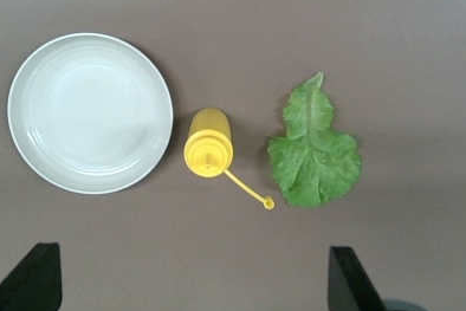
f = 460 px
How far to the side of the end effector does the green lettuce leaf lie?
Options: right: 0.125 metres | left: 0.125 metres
right: 0.125 metres
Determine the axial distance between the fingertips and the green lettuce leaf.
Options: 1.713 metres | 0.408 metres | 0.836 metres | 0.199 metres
0.408 metres
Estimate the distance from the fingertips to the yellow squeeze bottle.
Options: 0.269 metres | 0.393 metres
0.269 metres
